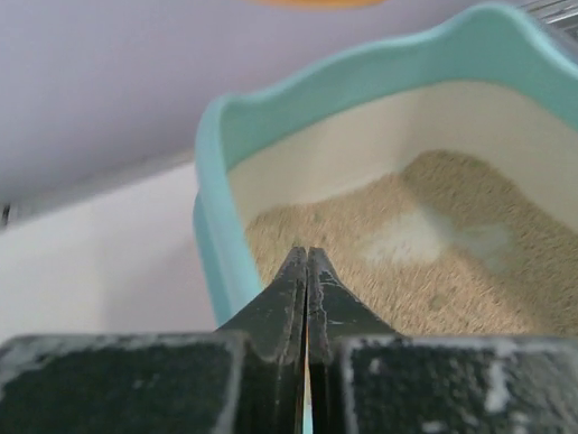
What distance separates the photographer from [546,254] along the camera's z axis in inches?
14.72

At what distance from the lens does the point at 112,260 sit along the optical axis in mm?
473

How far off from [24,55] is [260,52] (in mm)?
265

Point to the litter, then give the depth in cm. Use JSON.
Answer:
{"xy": [456, 259], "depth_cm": 38.9}

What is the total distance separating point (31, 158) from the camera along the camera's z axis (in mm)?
571

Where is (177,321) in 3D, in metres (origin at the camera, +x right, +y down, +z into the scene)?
(-0.103, 0.096, 0.412)

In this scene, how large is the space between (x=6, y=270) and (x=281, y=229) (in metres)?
0.310

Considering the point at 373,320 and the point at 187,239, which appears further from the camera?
the point at 187,239

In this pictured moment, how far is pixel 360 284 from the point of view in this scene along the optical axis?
0.384 meters

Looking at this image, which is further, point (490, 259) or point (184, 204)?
point (184, 204)

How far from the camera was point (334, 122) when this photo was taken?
0.399 m

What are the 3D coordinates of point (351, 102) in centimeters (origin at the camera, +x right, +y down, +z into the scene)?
(5.6, -10.2, 38.4)

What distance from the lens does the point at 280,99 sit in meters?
0.341

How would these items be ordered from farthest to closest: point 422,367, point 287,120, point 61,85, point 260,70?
point 260,70
point 61,85
point 287,120
point 422,367

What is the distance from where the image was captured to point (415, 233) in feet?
1.372

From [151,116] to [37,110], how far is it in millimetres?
129

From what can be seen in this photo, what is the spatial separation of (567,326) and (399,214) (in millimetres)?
175

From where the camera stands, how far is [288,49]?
0.568 m
